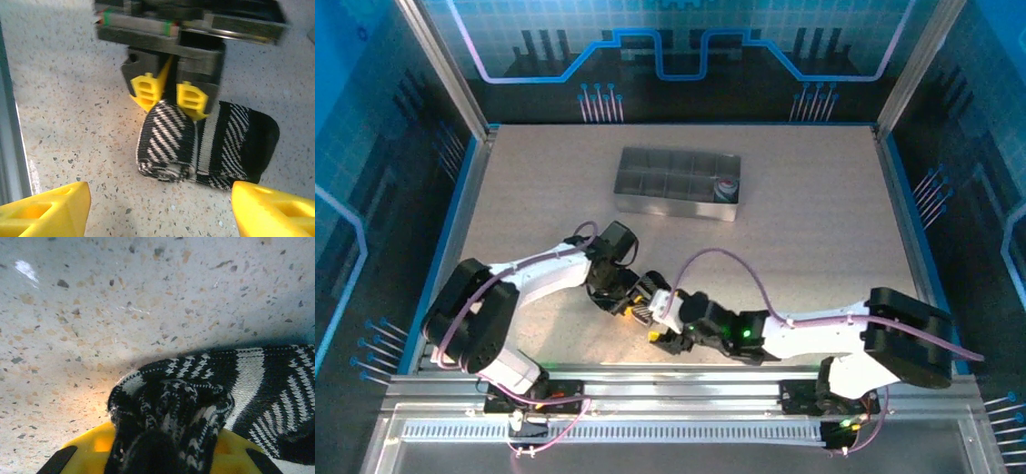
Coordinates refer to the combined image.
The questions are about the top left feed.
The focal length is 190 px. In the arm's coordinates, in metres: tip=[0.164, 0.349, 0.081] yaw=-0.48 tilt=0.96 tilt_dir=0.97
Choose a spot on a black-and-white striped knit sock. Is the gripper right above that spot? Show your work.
Black-and-white striped knit sock: at (211, 143)
Spot straight below the gripper: (146, 204)
Error right in the image ≈ 0.056 m
Error up in the image ≈ 0.050 m
Image right, in the arm's axes = (cos(yaw), sin(yaw)) = (cos(-0.48), sin(-0.48)) = (0.887, -0.462)
Image up, in the arm's axes = (-sin(yaw), cos(yaw)) = (0.462, 0.887)
Move = error right × image right + error up × image up = 0.056 × (0.887, -0.462) + 0.050 × (0.462, 0.887) = (0.073, 0.018) m
Goal = tip + move = (0.164, 0.349) + (0.073, 0.018) = (0.237, 0.367) m
Distance to move = √(0.073² + 0.018²) = 0.075 m
Lined up (within 0.02 m)? 0.075 ≥ 0.02, so no
